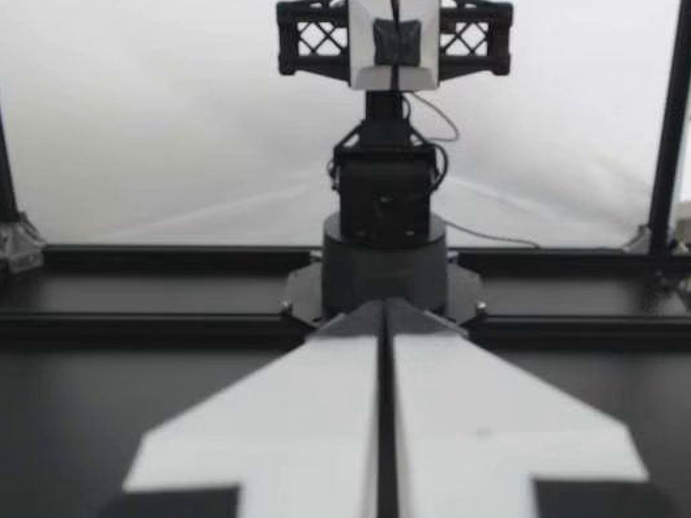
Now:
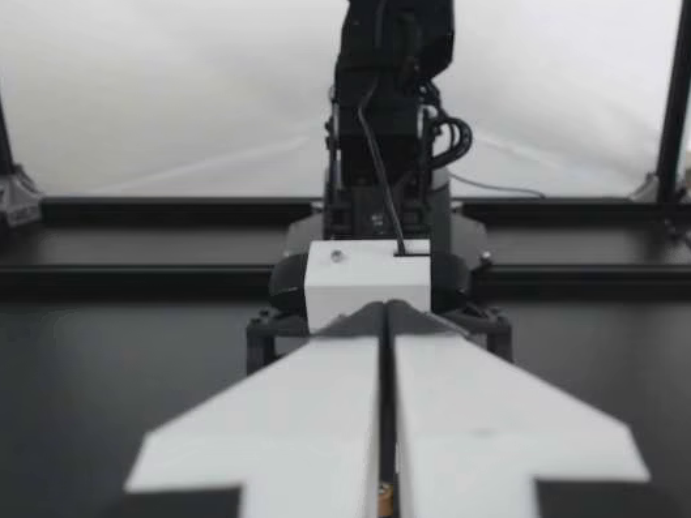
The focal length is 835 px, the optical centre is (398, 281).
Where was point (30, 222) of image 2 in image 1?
[32, 269]
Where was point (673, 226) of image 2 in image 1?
[665, 277]
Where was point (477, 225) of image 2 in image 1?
[473, 275]
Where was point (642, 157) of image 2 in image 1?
[633, 209]
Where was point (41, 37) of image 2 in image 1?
[48, 89]
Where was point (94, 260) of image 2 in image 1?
[95, 307]
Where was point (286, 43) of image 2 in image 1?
[287, 97]
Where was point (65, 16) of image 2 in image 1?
[72, 69]
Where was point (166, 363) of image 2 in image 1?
[165, 412]
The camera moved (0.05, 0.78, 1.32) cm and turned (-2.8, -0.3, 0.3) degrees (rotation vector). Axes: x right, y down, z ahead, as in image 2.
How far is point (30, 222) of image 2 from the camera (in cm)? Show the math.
Match in image 1: (32, 269)
Lens distortion: small
Corrected for the turn = (32, 269) rotated by (2.8, 0.3, -0.3) degrees = (36, 230)
Disparity in y = 230 − 222 = 8 px, too small to triangulate
Depth ≈ 90.3 cm
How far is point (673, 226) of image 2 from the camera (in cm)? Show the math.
Match in image 1: (665, 277)
Lens distortion: small
Corrected for the turn = (665, 277) rotated by (2.8, 0.3, -0.3) degrees = (670, 235)
Disparity in y = 235 − 226 = 9 px, too small to triangulate
Depth ≈ 88.1 cm
